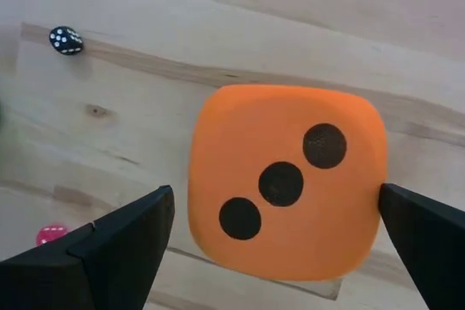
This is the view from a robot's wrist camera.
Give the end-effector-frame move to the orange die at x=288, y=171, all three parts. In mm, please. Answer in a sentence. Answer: Expressed in the hand's own frame, the displacement to the orange die at x=288, y=171 is 1 mm to the right, 10 mm up and 5 mm forward.
